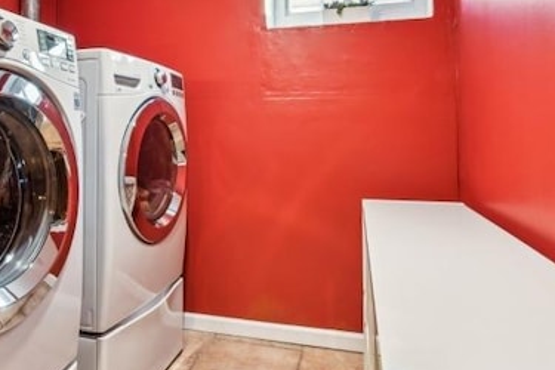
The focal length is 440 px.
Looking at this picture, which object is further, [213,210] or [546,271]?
[213,210]

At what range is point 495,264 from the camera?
0.98m

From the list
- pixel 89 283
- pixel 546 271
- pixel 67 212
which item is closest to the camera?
pixel 546 271

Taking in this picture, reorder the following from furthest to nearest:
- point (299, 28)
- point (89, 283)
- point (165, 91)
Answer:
point (299, 28) → point (165, 91) → point (89, 283)

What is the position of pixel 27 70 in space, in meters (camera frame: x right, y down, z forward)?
(-0.59, -0.27, 0.96)

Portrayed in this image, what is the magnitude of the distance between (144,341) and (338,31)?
1.59 m

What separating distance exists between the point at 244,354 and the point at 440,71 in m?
1.56

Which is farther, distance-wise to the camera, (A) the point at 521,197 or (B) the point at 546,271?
(A) the point at 521,197

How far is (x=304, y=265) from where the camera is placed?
86.6 inches

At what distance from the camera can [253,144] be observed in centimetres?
218

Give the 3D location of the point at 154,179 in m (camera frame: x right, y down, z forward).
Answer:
(-0.53, -0.02, 1.85)

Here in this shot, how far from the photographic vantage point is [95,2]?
2.26 meters

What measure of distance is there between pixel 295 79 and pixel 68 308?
1430 mm

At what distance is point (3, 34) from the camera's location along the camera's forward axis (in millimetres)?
879

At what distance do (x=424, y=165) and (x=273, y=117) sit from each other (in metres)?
0.72

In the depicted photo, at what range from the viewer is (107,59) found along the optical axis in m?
1.36

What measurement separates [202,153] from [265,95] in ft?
1.43

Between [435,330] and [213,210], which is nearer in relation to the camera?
[435,330]

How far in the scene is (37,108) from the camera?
993mm

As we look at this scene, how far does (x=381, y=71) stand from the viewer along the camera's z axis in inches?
81.2

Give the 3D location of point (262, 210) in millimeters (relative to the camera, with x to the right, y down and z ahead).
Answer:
(-84, 122, 2201)

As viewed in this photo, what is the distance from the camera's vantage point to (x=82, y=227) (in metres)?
1.21

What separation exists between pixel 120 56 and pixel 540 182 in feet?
4.14
